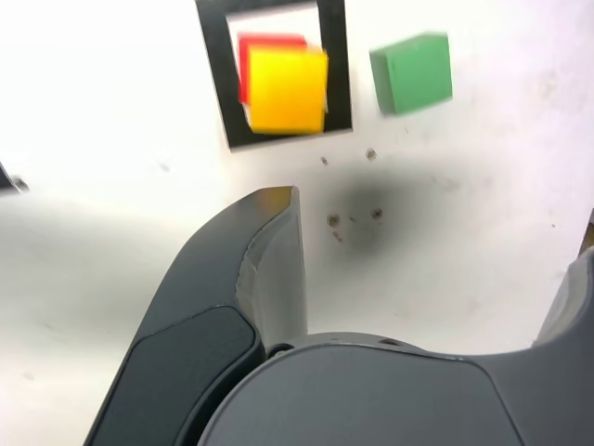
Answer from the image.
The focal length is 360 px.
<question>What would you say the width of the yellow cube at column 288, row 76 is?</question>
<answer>Something like 39mm.</answer>
